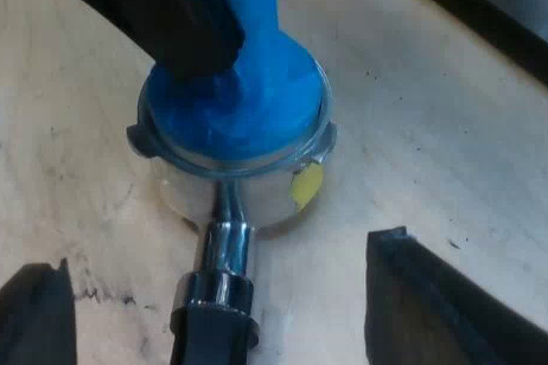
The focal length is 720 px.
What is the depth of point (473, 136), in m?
0.26
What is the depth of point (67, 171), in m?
0.26
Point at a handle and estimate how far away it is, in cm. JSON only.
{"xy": [215, 338], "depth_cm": 19.6}
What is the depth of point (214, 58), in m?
0.18
